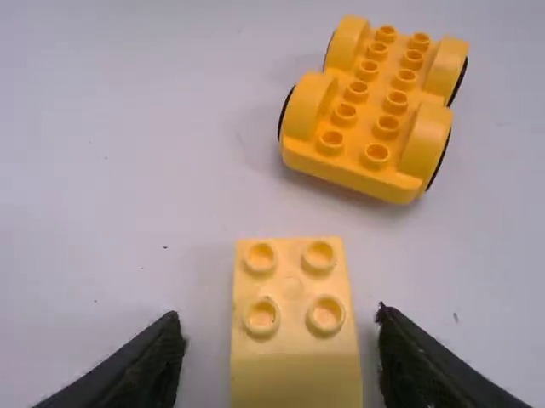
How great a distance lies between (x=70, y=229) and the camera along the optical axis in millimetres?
124

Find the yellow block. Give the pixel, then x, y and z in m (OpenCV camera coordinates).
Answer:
(294, 290), at (0.004, 0.022, 0.090)

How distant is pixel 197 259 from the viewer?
4.61 inches

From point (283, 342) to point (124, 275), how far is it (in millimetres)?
63

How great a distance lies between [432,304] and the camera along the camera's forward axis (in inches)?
4.27

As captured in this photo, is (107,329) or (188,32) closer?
(107,329)

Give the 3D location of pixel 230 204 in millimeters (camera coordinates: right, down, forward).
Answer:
(-19, -1, 130)

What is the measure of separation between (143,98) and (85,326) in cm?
11.2

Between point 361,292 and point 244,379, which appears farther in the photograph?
point 361,292

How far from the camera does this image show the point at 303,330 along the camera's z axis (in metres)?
0.084

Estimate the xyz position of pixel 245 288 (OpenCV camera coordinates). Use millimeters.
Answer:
(-9, 22, 90)

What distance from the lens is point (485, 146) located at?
148 mm

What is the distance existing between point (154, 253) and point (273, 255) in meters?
0.049

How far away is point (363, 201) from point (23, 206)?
134 millimetres

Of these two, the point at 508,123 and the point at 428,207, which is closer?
the point at 428,207

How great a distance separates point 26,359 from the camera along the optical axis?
3.89 inches

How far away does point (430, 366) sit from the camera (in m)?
0.064

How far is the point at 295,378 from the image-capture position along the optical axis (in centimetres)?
8.0
